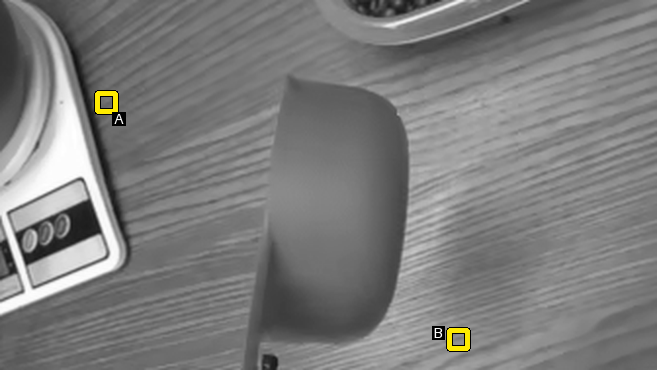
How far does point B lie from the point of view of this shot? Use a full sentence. Point B sits 338 millimeters from the camera.
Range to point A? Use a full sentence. The distance from the camera to point A is 421 millimeters.
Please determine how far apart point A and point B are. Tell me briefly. Straight-line distance, point A to point B: 271 millimeters.
